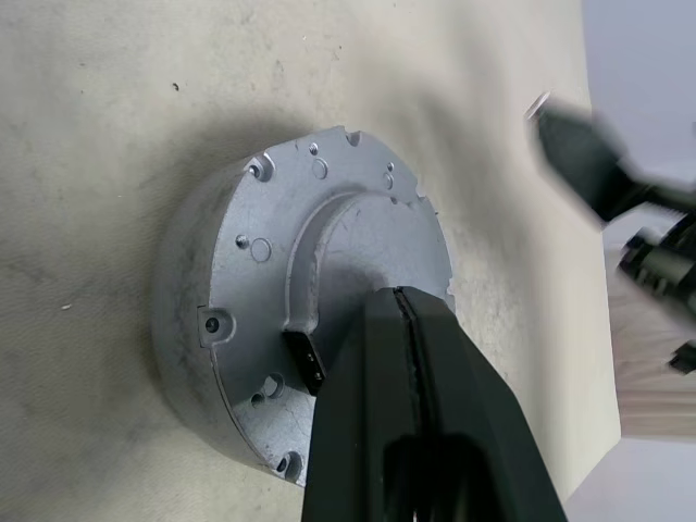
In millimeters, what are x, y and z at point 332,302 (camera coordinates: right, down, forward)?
(-4, 9, 97)

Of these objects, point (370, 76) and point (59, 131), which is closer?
point (59, 131)

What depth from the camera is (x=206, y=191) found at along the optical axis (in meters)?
0.101

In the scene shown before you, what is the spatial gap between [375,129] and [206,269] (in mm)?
119

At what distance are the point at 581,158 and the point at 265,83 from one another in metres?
0.120

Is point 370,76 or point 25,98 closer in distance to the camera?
point 25,98

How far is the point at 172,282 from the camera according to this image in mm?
94

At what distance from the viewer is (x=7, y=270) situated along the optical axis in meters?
0.081

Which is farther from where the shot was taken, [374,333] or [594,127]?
[594,127]

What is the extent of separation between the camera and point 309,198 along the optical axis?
0.105 meters

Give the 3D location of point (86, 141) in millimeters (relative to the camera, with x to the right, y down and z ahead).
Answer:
(-58, -27, 94)

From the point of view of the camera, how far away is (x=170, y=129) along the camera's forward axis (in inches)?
4.31

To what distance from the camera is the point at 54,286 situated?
8.7 centimetres

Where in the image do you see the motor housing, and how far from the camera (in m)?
(190, 326), 0.086 m

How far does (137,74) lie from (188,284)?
0.185 ft

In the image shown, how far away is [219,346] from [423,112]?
0.170 m

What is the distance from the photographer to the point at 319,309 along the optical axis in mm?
93

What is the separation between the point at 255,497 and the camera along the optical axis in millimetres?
119
